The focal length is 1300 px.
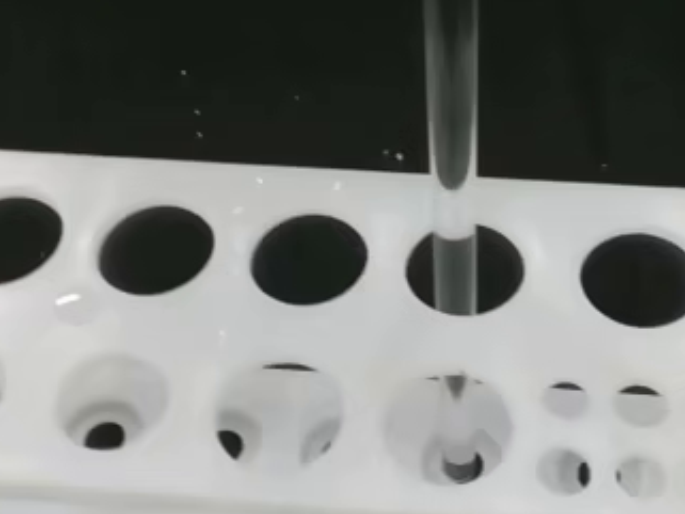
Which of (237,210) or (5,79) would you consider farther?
(5,79)

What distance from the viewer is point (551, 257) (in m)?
0.23

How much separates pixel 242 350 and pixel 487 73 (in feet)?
0.58

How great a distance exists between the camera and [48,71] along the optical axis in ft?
1.28

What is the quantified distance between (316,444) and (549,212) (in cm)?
9.7

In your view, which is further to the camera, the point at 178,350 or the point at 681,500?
the point at 178,350

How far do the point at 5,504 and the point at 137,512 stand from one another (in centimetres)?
3.0

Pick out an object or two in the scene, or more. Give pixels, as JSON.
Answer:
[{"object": "rack", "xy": [248, 387]}]

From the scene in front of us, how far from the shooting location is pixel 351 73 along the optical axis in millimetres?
382

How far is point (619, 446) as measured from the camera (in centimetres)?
21.1

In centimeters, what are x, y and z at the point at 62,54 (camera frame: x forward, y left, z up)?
(39.3, 8.3, 6.0)

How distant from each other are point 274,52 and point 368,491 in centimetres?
20.6

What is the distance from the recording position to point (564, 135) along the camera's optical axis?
14.28 inches

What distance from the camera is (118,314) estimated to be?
233 mm

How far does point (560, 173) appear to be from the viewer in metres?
0.35

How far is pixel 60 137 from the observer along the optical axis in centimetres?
37.5

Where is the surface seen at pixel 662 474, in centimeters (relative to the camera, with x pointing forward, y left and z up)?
(20.8, -5.2, -3.5)

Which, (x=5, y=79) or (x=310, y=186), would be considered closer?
(x=310, y=186)
